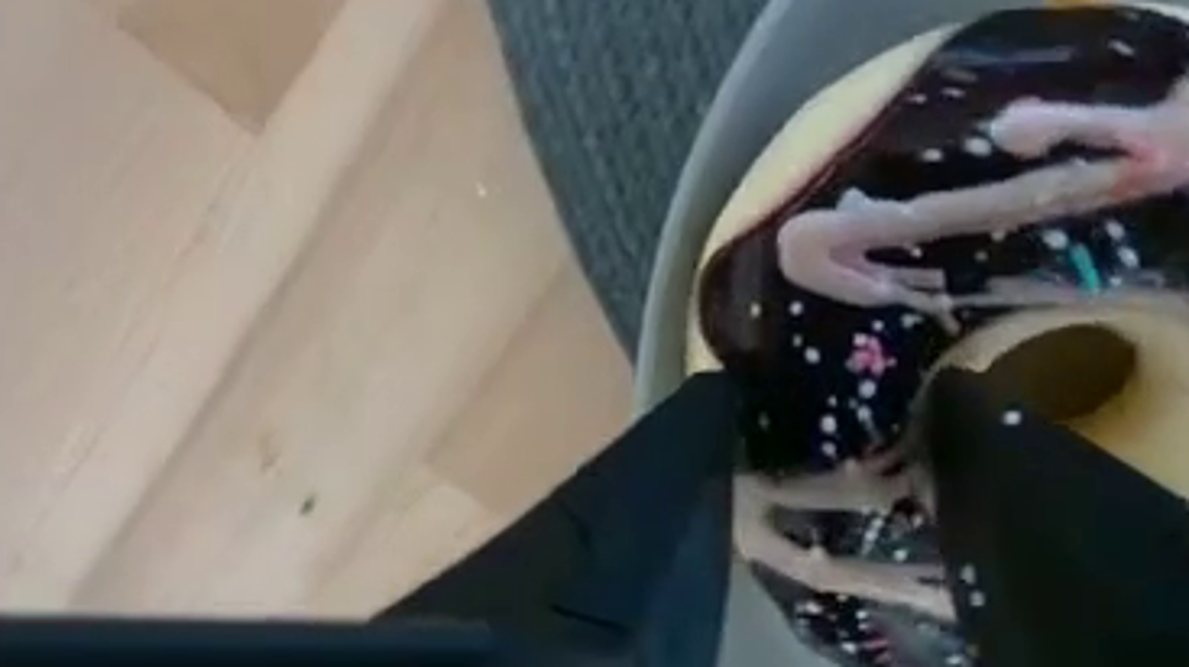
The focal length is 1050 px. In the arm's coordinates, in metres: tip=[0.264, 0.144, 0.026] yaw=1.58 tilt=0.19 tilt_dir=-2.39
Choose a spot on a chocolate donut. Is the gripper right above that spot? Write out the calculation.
Chocolate donut: pixel (827, 409)
Spot straight below the gripper: (838, 425)
Error right in the picture ~ -0.001 m
Error up in the picture ~ 0.003 m
Picture right, in the arm's axes = (cos(yaw), sin(yaw)) = (cos(1.58), sin(1.58)) = (-0.009, 1.000)
Picture up, in the arm's axes = (-sin(yaw), cos(yaw)) = (-1.000, -0.009)
Move = error right * picture right + error up * picture up = -0.001 * (-0.009, 1.000) + 0.003 * (-1.000, -0.009) = (-0.003, -0.001) m
New position = tip + move = (0.264, 0.144) + (-0.003, -0.001) = (0.261, 0.143) m
Distance to move = sqrt((-0.003)**2 + (-0.001)**2) = 0.003 m
Lined up (within 0.02 m)? 0.003 < 0.02, so yes
